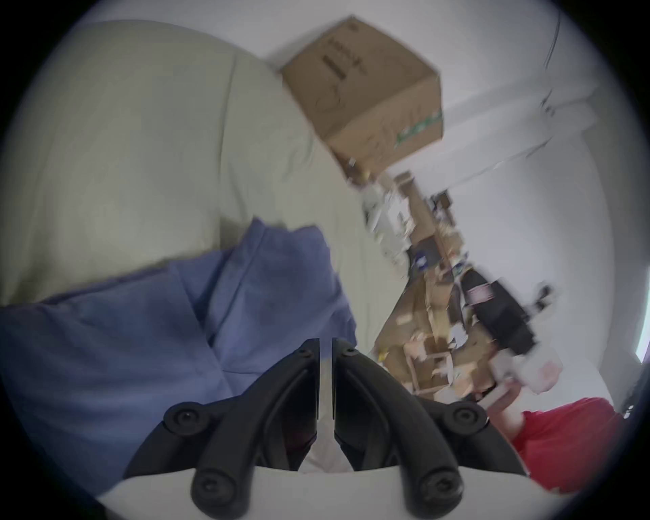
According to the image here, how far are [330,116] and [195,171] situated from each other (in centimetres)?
59.1

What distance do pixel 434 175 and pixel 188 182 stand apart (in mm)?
3202

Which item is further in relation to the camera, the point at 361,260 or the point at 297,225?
the point at 361,260

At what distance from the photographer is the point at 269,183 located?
0.286m

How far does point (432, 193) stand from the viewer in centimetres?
256.4

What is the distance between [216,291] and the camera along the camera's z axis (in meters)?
0.155

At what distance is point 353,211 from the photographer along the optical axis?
0.575 meters

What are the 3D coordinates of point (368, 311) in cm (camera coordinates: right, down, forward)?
(10.0, 11.6, 42.7)

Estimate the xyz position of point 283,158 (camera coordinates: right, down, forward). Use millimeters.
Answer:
(-83, -204, 345)

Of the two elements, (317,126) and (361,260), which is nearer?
(361,260)

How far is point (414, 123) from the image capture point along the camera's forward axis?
1.975 ft

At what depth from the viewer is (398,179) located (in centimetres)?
253.4

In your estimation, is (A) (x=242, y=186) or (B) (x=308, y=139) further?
(B) (x=308, y=139)

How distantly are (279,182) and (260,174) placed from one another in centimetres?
4.3

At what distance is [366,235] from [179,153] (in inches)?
20.67

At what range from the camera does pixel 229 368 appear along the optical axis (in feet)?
0.486

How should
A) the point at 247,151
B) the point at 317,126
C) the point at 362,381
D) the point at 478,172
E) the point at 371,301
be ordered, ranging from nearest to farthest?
1. the point at 362,381
2. the point at 247,151
3. the point at 371,301
4. the point at 317,126
5. the point at 478,172

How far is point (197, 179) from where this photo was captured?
7.02 inches

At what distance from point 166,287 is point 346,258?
35.1 cm

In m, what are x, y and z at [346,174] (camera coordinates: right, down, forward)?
(0.081, -0.324, 0.674)

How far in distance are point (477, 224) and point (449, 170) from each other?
0.954m

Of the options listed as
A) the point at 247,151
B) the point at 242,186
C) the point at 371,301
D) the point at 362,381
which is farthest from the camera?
the point at 371,301

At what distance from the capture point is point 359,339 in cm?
36.1
